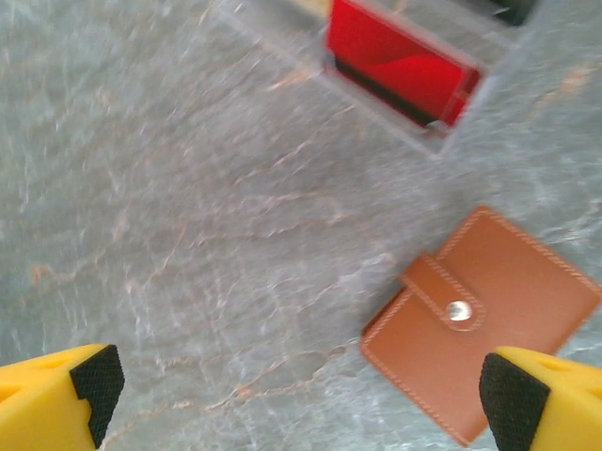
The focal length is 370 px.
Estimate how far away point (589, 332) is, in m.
0.193
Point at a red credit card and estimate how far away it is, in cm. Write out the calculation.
Pixel: (412, 74)
Edges: (329, 24), (465, 105)
Span in pixels = √((465 − 329)² + (105 − 24)²) = 158 px
Real span ≈ 9.0 cm
Distance = focal length × real span / span in pixels = 370 × 9.0 / 158 = 21.1 cm
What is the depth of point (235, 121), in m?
0.258
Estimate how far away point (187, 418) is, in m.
0.235
